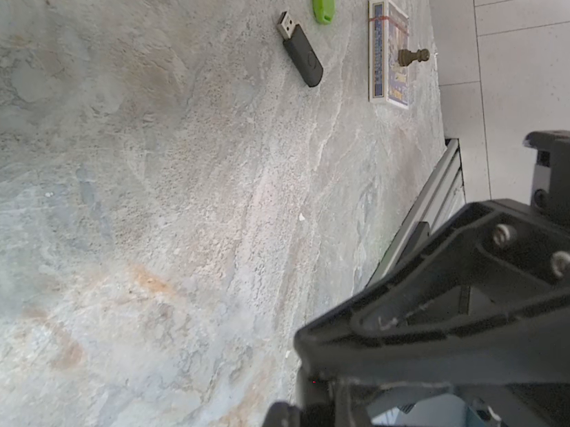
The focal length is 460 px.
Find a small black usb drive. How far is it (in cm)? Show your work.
Position in the image: (292, 36)
Opposite edges: (281, 15), (318, 84)
Span in pixels = sqrt((318 - 281)^2 + (84 - 15)^2) = 78 px
True span ≈ 5.0 cm
Distance from the camera = focal length * true span / span in pixels = 460 * 5.0 / 78 = 29.5 cm
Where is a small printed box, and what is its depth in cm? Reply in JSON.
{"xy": [389, 21], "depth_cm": 40.8}
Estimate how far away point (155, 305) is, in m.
0.201
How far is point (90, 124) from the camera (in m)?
0.175
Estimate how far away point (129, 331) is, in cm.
19.0
